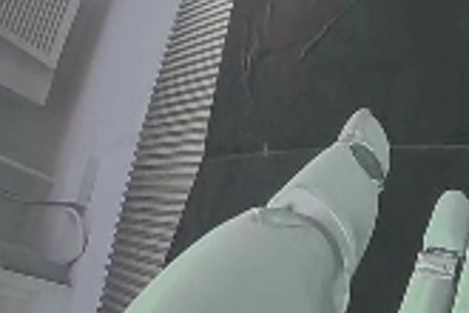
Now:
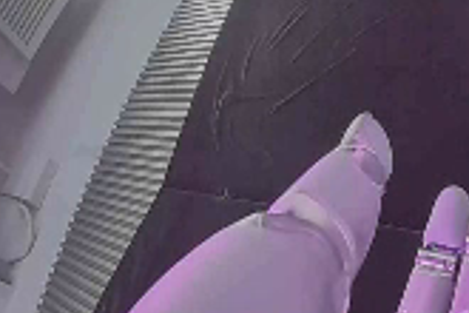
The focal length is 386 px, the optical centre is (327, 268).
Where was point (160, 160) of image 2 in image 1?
[198, 131]
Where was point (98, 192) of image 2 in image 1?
[141, 176]
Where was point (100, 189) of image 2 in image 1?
[144, 173]
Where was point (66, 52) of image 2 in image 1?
[88, 51]
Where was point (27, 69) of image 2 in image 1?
[52, 78]
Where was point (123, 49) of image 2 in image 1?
[144, 33]
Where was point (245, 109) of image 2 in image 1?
[276, 58]
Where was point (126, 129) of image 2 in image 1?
[159, 109]
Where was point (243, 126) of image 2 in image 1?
[276, 76]
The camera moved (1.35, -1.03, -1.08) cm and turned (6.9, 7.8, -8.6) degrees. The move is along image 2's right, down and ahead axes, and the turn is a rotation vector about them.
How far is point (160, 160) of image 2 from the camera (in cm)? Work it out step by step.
In image 1: (198, 131)
Lens distortion: too large to triangulate
Estimated depth: about 126.5 cm
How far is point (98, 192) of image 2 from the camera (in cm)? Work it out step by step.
In image 1: (141, 176)
Lens distortion: too large to triangulate
Estimated depth: about 137.3 cm
